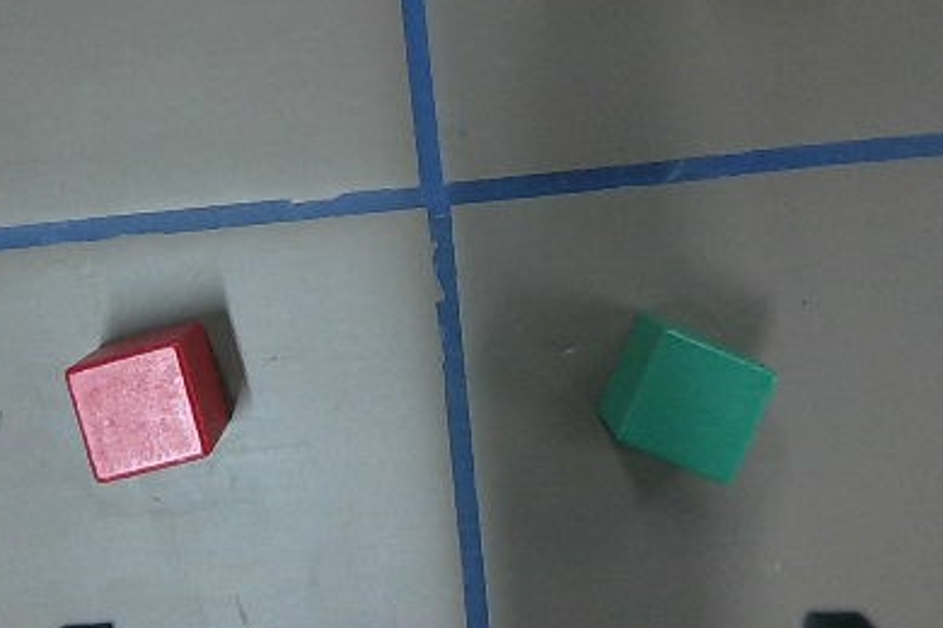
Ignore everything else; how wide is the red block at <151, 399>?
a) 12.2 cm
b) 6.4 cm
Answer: b) 6.4 cm
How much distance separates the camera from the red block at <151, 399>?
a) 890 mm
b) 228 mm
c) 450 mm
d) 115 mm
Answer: c) 450 mm
